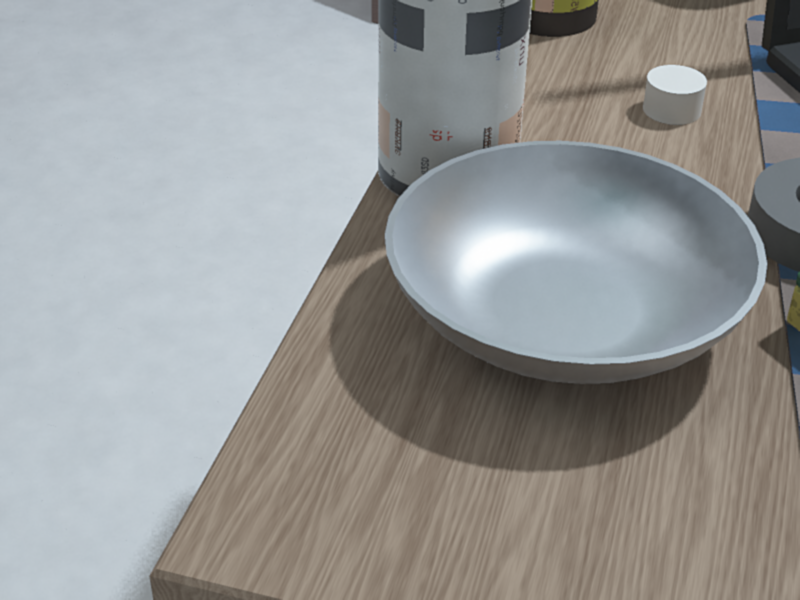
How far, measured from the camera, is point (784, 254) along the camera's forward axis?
1.823 feet

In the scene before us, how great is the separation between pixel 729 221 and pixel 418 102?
140 millimetres

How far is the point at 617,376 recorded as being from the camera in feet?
1.522

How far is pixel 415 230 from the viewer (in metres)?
0.537

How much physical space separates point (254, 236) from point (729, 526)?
128.8 centimetres

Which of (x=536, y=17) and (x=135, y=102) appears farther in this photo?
(x=135, y=102)

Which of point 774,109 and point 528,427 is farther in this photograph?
point 774,109

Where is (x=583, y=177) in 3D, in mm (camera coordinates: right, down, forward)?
(81, -54, 571)

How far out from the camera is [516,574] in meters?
0.426

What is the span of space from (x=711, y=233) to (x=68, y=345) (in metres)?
1.102

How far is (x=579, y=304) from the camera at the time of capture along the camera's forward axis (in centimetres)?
53.3

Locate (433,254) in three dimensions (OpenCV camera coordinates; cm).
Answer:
(1.4, -1.9, 54.0)

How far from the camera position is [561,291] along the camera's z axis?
1.770 ft

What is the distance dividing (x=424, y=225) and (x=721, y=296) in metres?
0.125

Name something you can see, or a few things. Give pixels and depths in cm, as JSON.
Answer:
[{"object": "bowl", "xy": [574, 260], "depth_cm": 55.7}]

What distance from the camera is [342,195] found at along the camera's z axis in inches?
69.41

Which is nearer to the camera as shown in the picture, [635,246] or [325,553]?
[325,553]

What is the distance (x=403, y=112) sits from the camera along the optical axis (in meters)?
0.565
